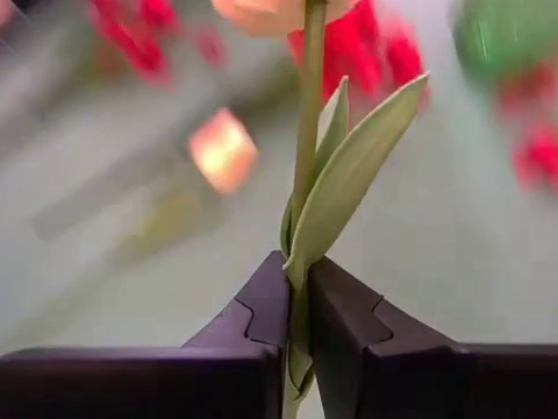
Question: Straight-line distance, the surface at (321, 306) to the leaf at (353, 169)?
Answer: 3.7 cm

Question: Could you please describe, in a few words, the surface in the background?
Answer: A plain, pale grey surface

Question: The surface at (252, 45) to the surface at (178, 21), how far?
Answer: 9.4 cm

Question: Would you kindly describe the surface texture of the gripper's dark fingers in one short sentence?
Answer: The dark fingers look smooth, with a slight sheen.

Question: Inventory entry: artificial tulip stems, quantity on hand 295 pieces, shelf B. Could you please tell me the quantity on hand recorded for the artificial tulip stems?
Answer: The recorded quantity on hand is 295 pieces.

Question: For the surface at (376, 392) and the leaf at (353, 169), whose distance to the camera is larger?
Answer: the leaf at (353, 169)

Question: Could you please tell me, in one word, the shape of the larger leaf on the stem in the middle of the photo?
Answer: Elongated

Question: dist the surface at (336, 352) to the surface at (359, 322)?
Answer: 1.2 cm

